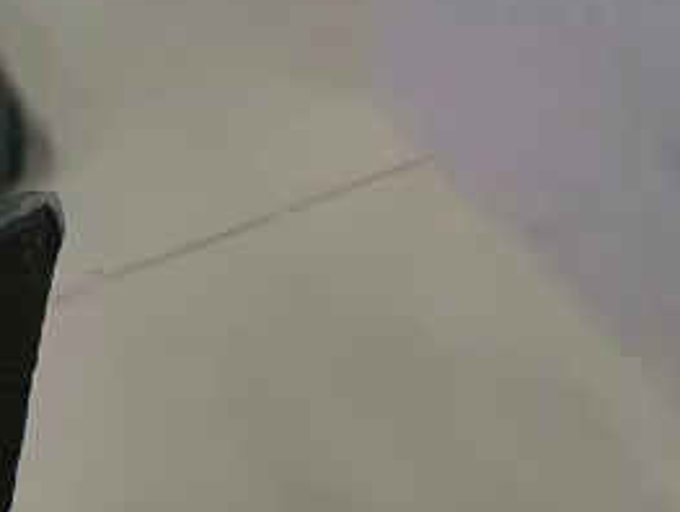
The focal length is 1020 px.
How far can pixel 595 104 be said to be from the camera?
259mm

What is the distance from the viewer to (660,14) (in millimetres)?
227

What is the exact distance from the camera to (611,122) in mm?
257

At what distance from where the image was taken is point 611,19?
9.52 inches

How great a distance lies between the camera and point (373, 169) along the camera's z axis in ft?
1.122

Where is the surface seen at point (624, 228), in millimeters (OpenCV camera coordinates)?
(74, -8, 271)

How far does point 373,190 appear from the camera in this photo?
335 mm

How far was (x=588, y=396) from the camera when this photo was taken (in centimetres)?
27.4

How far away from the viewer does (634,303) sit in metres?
0.280

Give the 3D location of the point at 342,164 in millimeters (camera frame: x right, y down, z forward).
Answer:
(0, -32, 344)

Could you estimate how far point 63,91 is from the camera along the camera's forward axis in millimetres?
371

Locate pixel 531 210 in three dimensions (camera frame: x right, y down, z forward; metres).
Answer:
(0.056, -0.014, 0.306)
